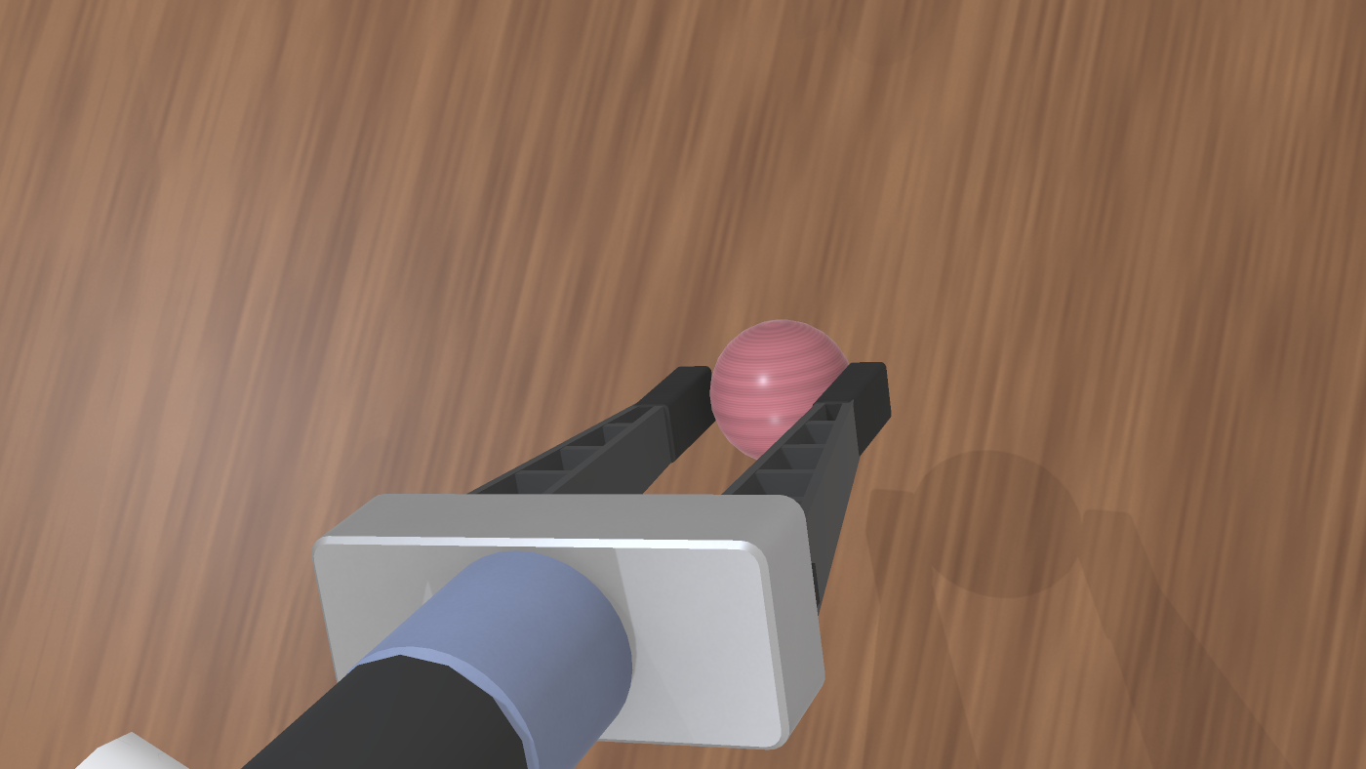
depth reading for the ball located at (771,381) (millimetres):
504
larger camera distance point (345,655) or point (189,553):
point (189,553)
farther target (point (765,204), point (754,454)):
point (765,204)
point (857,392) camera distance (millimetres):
488
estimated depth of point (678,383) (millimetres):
516
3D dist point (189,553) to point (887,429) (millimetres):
221
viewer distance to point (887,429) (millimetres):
635
